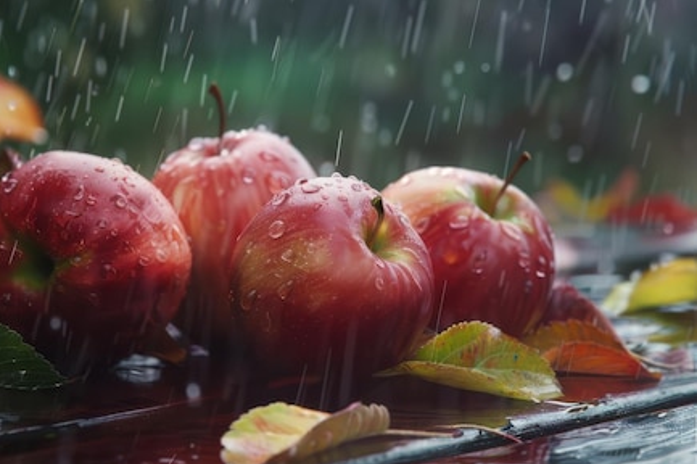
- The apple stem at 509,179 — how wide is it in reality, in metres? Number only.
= 0.003
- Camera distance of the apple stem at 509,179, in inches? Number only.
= 31.1
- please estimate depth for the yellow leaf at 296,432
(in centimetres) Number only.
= 60.7
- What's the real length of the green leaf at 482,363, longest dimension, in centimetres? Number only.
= 6.3
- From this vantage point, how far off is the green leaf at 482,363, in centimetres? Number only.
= 71.5
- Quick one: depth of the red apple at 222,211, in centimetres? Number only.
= 77.6
